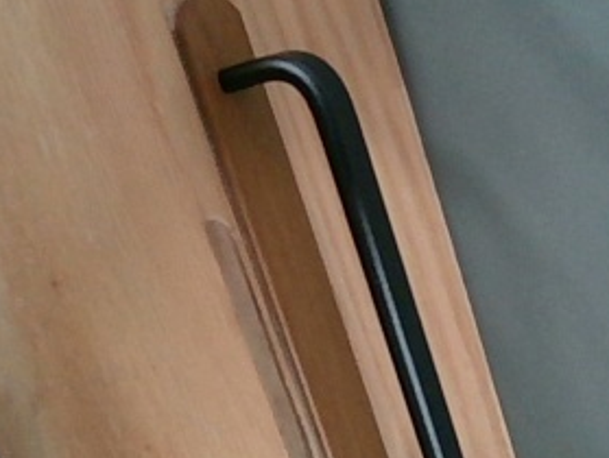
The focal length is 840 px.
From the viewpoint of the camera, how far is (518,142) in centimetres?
33.9

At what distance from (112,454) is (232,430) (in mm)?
40

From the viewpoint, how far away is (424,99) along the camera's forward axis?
35.2 cm

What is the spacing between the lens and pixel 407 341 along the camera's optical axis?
0.771 feet

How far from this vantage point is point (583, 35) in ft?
1.028

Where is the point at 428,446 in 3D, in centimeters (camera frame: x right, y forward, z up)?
(3.6, 24.0, -6.2)

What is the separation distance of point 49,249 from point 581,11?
0.751 feet

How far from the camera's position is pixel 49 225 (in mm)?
166

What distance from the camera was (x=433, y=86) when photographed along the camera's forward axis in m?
0.348

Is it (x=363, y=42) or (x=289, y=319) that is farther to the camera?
(x=363, y=42)

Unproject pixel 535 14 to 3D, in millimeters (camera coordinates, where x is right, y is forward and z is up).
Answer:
(90, 319, 83)

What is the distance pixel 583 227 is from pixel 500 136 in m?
0.051

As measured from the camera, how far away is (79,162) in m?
0.176

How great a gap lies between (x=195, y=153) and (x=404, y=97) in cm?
15.6

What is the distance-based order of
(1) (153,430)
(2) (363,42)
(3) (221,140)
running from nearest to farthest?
1. (1) (153,430)
2. (3) (221,140)
3. (2) (363,42)

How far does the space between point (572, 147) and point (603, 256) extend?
47mm

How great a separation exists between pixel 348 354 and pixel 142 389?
3.63 inches

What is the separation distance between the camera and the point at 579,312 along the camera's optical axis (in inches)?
13.80

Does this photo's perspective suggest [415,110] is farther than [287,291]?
Yes

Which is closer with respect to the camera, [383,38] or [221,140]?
[221,140]

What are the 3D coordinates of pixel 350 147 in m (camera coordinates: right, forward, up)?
(0.013, 0.224, 0.022)

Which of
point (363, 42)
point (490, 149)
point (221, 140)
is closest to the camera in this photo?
point (221, 140)

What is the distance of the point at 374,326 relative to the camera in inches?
10.88
